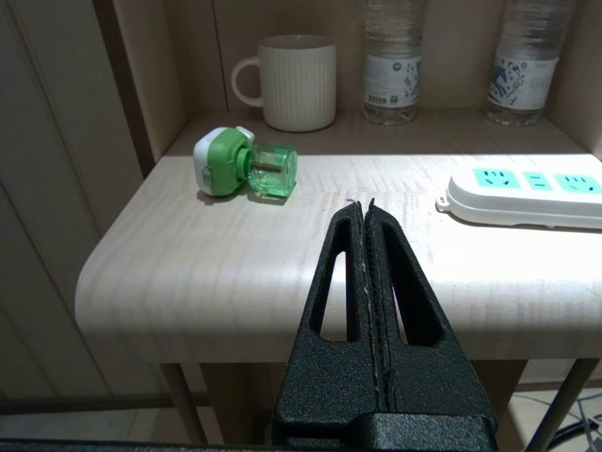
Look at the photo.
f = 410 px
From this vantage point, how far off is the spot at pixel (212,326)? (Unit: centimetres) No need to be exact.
The spot at pixel (212,326) sits about 28 cm away.

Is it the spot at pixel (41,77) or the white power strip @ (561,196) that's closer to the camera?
The closer one is the white power strip @ (561,196).

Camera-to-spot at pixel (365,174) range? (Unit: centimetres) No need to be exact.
Looks like 40 cm.

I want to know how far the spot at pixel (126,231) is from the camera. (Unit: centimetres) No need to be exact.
Estimated at 34 cm.

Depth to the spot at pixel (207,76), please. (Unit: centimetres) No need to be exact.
53 cm from the camera.

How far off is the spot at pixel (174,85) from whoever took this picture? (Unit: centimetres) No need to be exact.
Depth: 49 cm.

